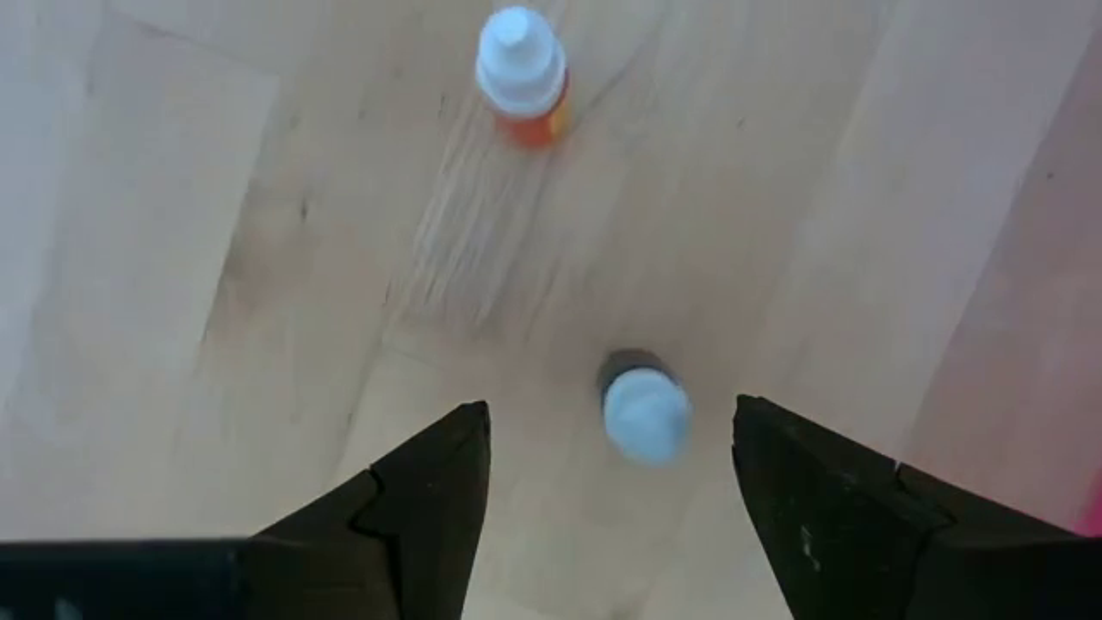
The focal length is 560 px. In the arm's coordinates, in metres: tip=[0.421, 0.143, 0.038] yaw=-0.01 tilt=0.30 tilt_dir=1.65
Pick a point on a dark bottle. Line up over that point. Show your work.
Dark bottle: at (646, 414)
Going straight down, the gripper lands at: (606, 407)
Offset right in the image ~ 0.007 m
Offset up in the image ~ 0.000 m
Image right, in the arm's axes = (cos(yaw), sin(yaw)) = (cos(-0.01), sin(-0.01)) = (1.000, -0.010)
Image up, in the arm's axes = (-sin(yaw), cos(yaw)) = (0.010, 1.000)
Move = offset right * image right + offset up * image up = 0.007 * (1.000, -0.010) + 0.000 * (0.010, 1.000) = (0.007, 0.000) m
Goal = tip + move = (0.421, 0.143) + (0.007, 0.000) = (0.428, 0.143) m
Length of the move = sqrt(0.007**2 + 0.000**2) = 0.007 m
Lined up to begin with (within 0.02 m)? 0.007 < 0.02, so yes
